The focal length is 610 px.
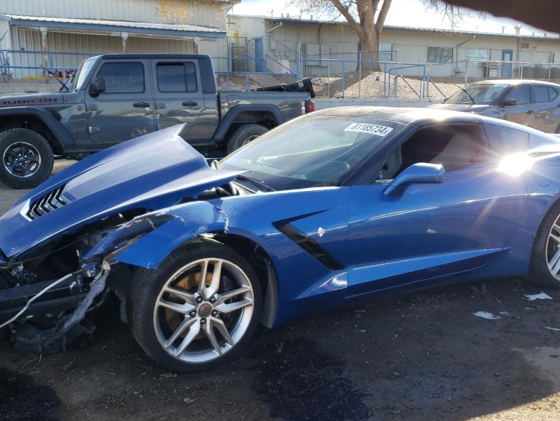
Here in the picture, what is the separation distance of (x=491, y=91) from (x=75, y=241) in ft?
36.3

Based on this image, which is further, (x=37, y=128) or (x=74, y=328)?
(x=37, y=128)

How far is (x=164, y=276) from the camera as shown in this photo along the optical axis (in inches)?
128

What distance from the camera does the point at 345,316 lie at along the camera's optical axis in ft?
13.6

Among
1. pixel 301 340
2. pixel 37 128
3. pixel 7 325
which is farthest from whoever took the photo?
pixel 37 128

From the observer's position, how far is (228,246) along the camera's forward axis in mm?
3478

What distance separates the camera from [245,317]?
352 cm

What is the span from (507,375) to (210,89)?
23.8ft

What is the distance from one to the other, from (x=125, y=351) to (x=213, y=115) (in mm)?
6413

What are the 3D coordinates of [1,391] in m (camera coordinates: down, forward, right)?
(0.93, 3.16, -1.44)

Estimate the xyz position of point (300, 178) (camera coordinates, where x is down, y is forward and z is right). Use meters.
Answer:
(-0.21, 4.10, 0.14)

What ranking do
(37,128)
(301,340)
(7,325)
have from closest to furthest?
(7,325), (301,340), (37,128)

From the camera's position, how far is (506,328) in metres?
3.99

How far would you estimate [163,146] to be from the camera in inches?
173

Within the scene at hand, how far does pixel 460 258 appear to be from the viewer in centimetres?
414

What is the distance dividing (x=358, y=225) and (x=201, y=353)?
1224 mm

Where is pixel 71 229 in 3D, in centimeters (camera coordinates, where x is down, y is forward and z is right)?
(11, 345, -116)

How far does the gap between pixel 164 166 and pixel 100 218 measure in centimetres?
61

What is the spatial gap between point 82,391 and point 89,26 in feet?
30.9

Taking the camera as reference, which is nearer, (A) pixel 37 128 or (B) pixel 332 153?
(B) pixel 332 153

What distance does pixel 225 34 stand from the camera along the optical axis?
1.68 metres

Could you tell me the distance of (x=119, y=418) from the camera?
9.65 feet

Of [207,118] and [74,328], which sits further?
[207,118]
